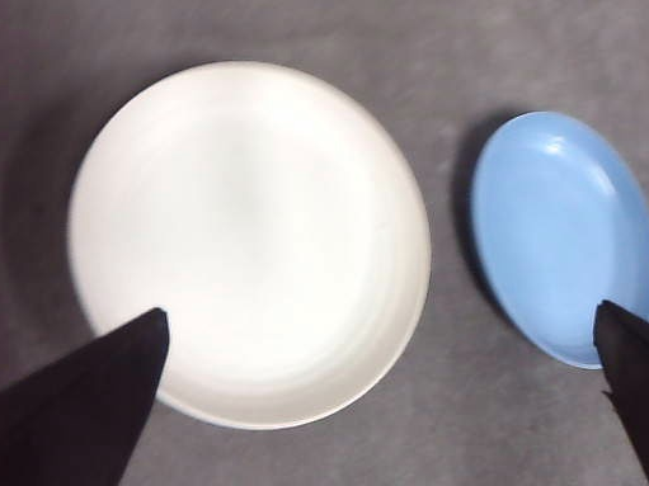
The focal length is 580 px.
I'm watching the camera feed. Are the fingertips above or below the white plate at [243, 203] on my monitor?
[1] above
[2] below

2

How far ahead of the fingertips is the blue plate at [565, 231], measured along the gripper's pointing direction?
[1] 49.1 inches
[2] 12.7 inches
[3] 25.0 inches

2

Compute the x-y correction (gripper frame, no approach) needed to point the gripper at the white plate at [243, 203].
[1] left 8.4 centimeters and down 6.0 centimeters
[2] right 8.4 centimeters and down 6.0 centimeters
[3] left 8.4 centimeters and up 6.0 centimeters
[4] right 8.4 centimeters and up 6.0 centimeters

1

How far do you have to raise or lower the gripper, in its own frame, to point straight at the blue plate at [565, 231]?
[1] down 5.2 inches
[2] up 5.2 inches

1

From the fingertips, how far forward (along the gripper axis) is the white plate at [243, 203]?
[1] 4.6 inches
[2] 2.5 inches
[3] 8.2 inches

3

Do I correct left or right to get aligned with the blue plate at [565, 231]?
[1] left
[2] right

2

